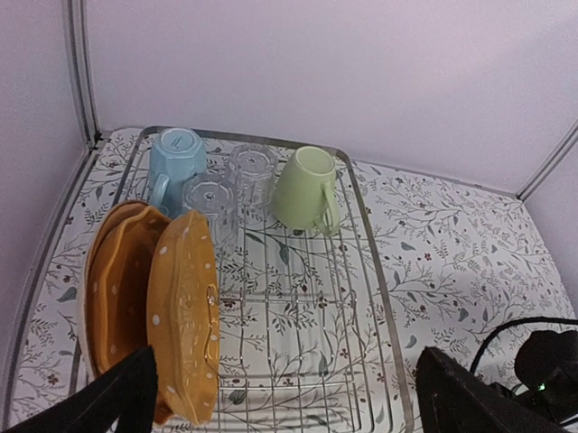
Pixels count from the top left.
**Question:** Which direction of camera yaw, right or left, would bring the light blue mug at <177, 151> closer to the middle of the image?
**Answer:** left

**Question:** Does the pale green mug at <303, 203> sit sideways between the light blue mug at <177, 151> and the image's left edge?
**Answer:** no

